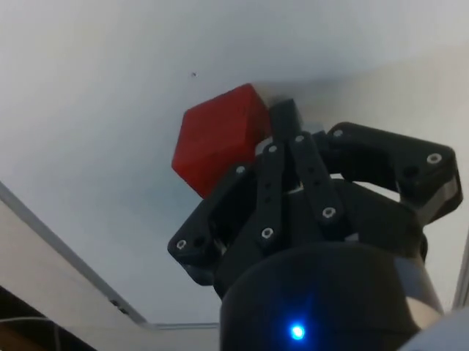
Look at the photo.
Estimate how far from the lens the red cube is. 23.5 cm
